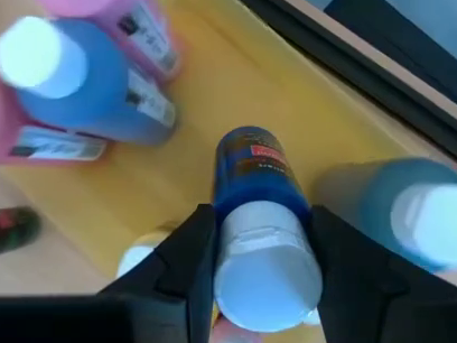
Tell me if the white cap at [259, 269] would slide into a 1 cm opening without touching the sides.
No
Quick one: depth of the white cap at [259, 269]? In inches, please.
Depth: 3.3 in.
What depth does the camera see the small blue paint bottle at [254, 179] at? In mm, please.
It's roughly 107 mm from the lens.
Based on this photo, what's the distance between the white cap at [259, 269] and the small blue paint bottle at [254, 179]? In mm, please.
About 31 mm, straight-line.
